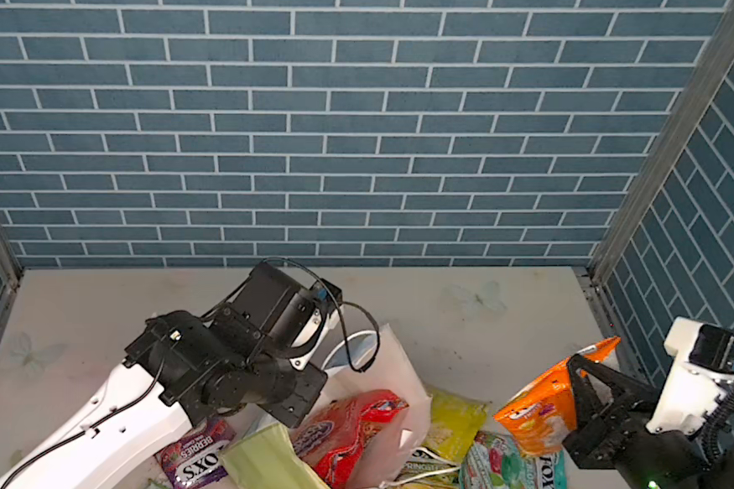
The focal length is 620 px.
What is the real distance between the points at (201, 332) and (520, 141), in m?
0.794
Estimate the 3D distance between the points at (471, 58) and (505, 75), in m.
0.064
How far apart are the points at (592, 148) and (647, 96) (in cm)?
11.1
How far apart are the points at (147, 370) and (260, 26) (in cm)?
63.9
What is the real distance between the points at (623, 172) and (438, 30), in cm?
45.8
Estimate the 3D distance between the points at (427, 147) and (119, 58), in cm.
51.8
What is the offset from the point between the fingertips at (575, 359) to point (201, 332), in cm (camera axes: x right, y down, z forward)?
-33.6, -2.6, -7.9
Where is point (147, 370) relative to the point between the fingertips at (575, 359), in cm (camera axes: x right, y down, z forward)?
-37.4, 0.3, -10.1
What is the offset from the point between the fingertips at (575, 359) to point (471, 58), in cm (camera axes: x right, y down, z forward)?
1.6, -43.7, 36.5
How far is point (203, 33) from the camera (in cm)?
90.7
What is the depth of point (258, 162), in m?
1.077
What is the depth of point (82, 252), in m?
1.248
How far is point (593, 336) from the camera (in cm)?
115.8
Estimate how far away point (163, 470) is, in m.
0.945
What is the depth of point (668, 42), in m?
0.922
